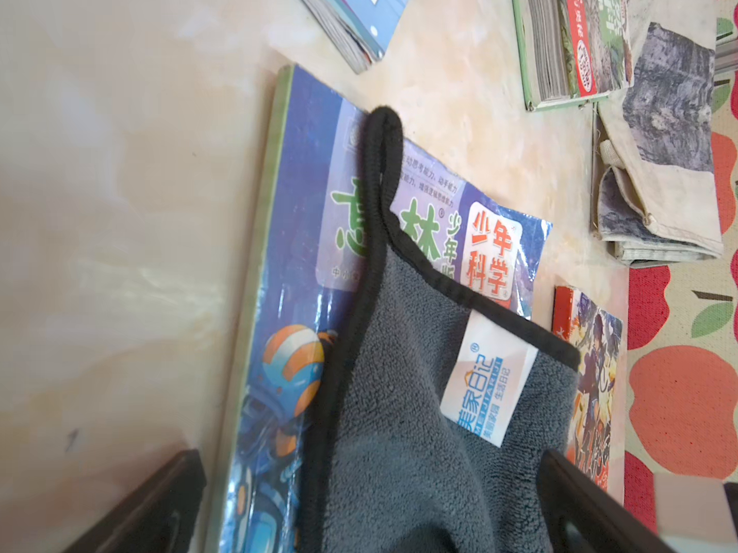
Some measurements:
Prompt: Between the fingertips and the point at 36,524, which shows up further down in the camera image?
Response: the point at 36,524

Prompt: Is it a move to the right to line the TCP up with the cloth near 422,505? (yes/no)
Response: yes

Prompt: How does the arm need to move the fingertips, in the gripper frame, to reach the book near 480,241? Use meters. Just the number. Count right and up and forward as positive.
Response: [+0.062, +0.014, +0.116]

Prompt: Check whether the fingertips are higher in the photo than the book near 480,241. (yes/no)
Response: no

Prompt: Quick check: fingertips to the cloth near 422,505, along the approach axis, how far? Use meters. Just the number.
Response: 0.018

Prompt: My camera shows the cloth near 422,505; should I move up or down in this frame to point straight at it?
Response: down

